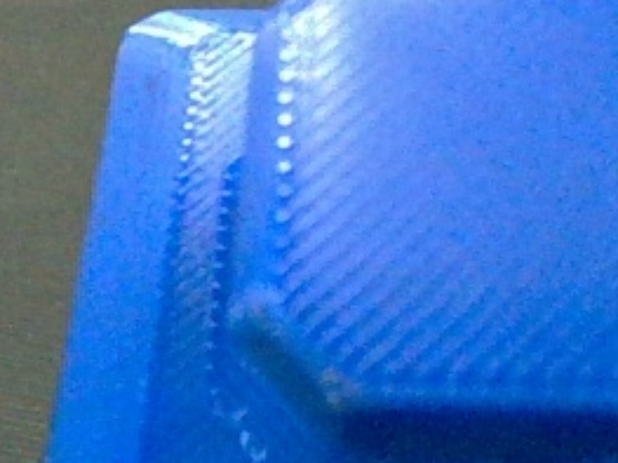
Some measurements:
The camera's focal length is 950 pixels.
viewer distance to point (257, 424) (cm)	7.5
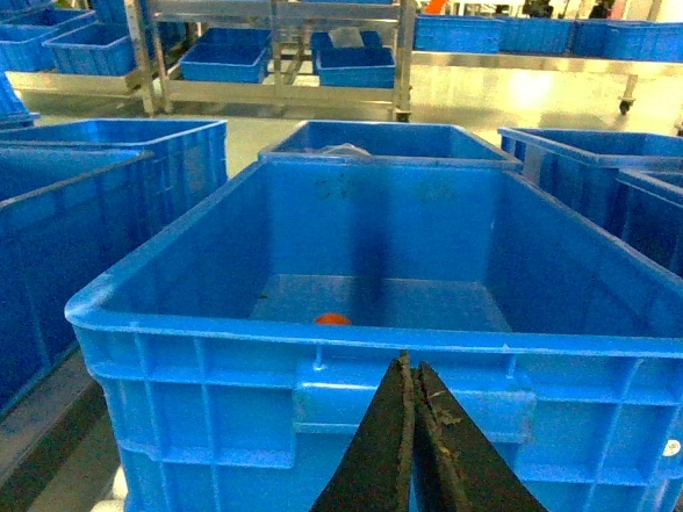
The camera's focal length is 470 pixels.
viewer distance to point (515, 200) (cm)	53.4
